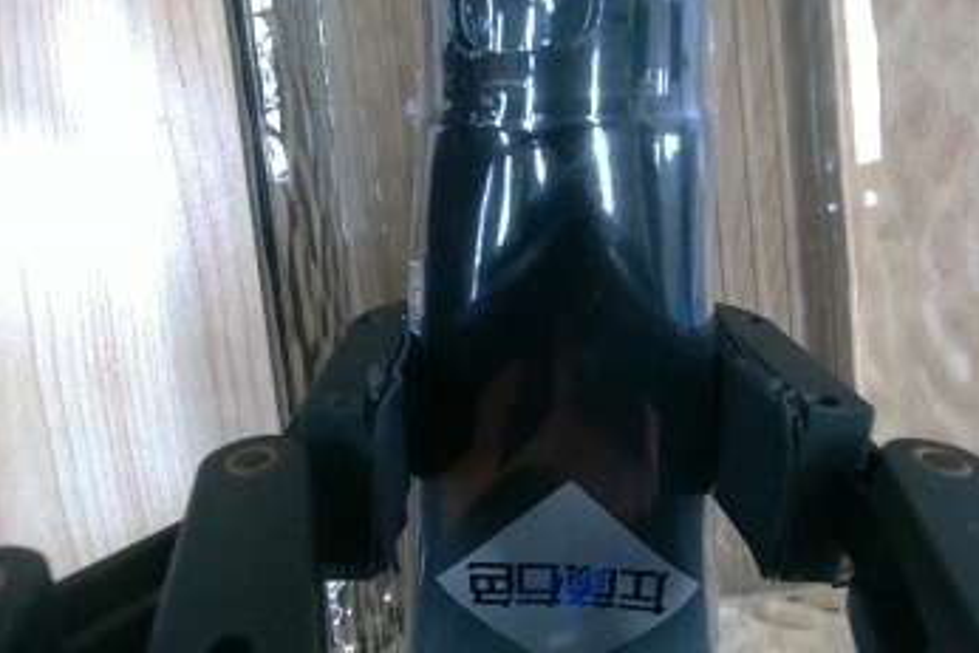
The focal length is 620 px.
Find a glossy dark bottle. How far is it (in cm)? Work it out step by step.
Pixel: (564, 298)
Endpoints: (411, 312), (708, 312)
Apparent size = 708 − 411 = 297 px
True size ≈ 4.2 cm
Distance = focal length × true size ÷ apparent size = 620 × 4.2 ÷ 297 = 8.8 cm
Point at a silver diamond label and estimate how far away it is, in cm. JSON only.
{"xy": [564, 583], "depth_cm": 8.5}
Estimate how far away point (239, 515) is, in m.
0.059
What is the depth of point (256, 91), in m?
0.171
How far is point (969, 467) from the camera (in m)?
0.066
